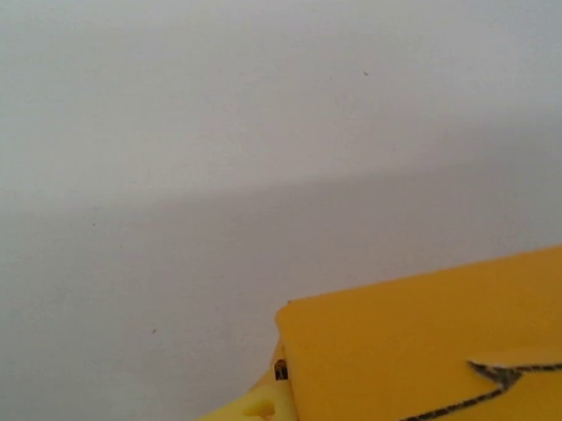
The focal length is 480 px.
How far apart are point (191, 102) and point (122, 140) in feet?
0.12

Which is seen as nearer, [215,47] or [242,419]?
[242,419]

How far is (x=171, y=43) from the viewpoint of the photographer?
0.793 ft

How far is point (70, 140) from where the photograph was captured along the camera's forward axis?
8.41 inches

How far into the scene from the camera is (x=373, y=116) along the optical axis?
244 mm

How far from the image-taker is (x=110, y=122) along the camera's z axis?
22.0 cm

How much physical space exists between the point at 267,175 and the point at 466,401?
159 mm

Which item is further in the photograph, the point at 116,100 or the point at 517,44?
the point at 517,44

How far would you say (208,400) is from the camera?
0.592ft

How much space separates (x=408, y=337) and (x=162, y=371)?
126 mm

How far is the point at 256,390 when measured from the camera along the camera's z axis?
0.08 metres

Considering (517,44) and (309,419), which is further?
(517,44)

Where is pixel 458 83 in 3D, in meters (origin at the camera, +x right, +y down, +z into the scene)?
(0.096, -0.069, 0.262)

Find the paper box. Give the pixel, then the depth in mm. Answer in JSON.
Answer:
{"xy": [460, 342], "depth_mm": 82}

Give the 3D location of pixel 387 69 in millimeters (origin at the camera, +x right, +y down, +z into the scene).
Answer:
(57, -75, 257)

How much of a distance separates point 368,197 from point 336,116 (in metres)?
0.04

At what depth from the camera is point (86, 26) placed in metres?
0.24

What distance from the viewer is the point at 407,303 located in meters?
0.09
